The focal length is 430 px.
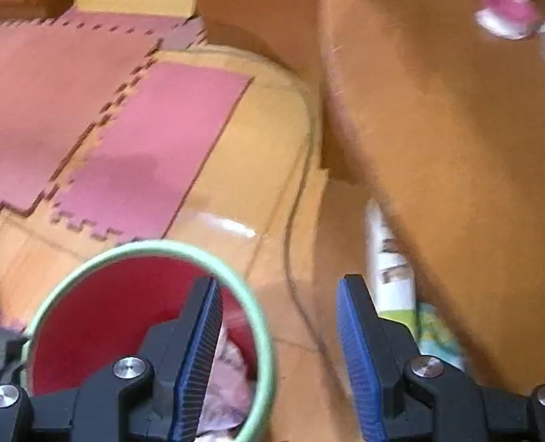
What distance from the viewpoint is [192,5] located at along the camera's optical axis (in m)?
1.024

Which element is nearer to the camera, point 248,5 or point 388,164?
point 388,164

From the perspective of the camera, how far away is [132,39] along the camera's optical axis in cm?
100.1

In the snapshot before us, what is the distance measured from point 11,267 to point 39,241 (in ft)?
0.254

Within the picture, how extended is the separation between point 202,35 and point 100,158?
0.432 meters

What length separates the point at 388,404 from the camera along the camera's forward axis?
0.077 meters

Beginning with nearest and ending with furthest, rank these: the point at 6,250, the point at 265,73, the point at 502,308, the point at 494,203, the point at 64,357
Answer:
the point at 502,308, the point at 494,203, the point at 64,357, the point at 6,250, the point at 265,73

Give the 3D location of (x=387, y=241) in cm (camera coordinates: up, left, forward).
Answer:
(-2.6, -13.4, 48.6)

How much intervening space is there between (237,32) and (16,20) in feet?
2.835

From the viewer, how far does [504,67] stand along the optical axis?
226 mm

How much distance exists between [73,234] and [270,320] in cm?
38.6

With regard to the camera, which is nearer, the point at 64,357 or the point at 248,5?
the point at 64,357

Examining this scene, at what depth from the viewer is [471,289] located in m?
0.158

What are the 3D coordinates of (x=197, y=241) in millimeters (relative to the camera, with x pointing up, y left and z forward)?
(-36, 125, 704)

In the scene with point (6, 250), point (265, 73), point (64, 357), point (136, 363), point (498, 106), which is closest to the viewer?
point (136, 363)

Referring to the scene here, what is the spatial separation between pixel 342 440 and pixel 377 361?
1.734ft

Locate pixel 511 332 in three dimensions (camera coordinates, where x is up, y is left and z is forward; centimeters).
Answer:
(-4.6, -9.4, 14.6)

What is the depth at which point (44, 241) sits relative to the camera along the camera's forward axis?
2.336ft

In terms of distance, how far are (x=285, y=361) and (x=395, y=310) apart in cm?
21.6

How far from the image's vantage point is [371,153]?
19.6cm

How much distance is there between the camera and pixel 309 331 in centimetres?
61.7

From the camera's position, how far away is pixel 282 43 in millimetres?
751

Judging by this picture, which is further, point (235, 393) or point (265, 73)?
point (265, 73)
